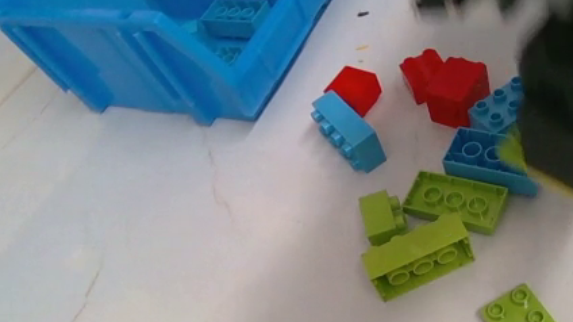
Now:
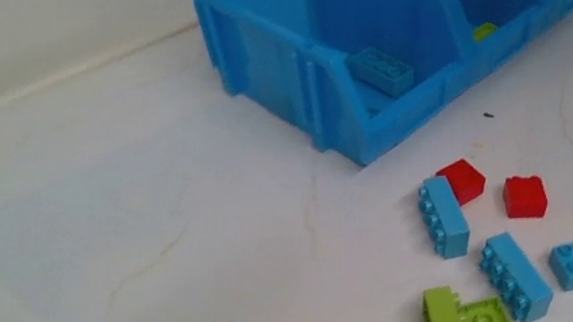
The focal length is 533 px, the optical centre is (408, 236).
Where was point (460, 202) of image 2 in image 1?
[359, 110]
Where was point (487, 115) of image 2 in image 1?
[361, 14]
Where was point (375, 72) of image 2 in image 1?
[229, 21]
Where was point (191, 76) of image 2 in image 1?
[55, 111]
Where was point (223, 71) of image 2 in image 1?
[76, 89]
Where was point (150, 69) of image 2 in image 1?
[12, 123]
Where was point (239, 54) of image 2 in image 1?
[80, 63]
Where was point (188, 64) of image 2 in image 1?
[48, 100]
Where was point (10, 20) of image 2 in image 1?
out of view
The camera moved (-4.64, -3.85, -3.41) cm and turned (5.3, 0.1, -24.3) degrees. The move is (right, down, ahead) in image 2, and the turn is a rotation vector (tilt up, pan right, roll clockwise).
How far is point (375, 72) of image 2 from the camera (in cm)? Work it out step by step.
Same point in image 1: (229, 21)
Lens distortion: small
Corrected for the turn = (229, 21) rotated by (-5.3, -0.1, 24.3) degrees = (325, 23)
Disparity in x = 325 - 375 = -50 px
Pixels from centre = 325 - 408 = -83 px
Depth = (focal length · move right - pixels from centre · move ahead) / disparity = (533 · (-4.64) - (-83) · (-3.41)) / (-50) = (-2473.12 - 283.03) / (-50) = -2756.15 / (-50) = 55.1 cm
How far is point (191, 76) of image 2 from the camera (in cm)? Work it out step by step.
Same point in image 1: (55, 111)
Lens distortion: too large to triangulate
Estimated depth ≈ 58.3 cm
